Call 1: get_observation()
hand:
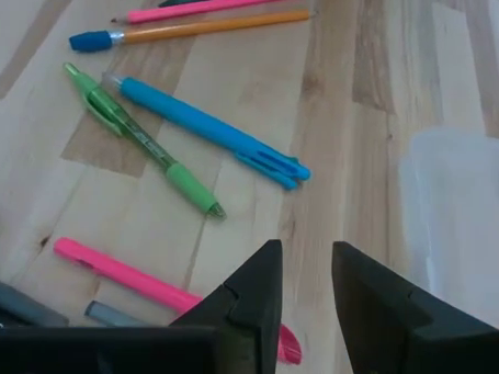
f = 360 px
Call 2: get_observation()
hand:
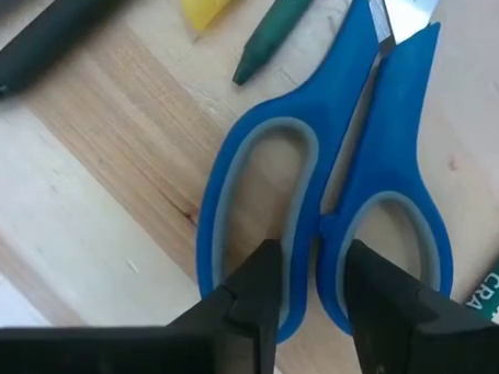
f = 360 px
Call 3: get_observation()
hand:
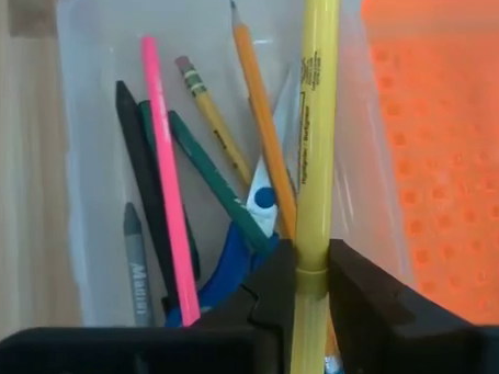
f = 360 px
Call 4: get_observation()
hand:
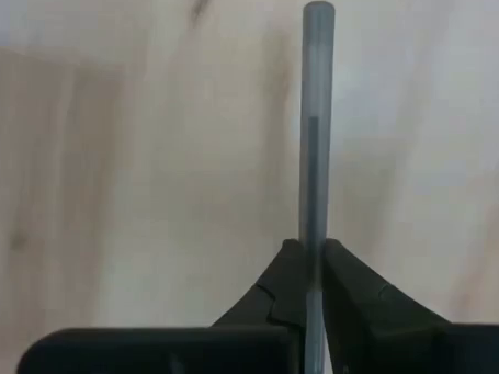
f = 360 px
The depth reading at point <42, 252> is 117 millimeters.
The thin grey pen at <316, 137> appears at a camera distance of 109 millimeters.
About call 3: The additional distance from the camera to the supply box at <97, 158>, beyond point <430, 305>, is 112 millimeters.
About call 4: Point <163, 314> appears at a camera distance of 116 millimeters.
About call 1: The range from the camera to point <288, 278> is 207 millimeters.
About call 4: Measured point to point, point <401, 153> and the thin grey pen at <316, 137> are 32 millimeters apart.
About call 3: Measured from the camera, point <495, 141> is 206 millimeters away.
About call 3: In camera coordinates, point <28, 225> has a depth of 166 millimeters.
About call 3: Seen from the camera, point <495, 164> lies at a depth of 204 millimeters.
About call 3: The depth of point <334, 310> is 87 millimeters.
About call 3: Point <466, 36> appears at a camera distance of 210 millimeters.
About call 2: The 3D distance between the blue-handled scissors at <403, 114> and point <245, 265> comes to 54 millimeters.
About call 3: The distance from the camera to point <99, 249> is 170 millimeters.
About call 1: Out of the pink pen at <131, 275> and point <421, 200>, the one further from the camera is point <421, 200>.
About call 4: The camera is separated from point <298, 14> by 106 millimeters.
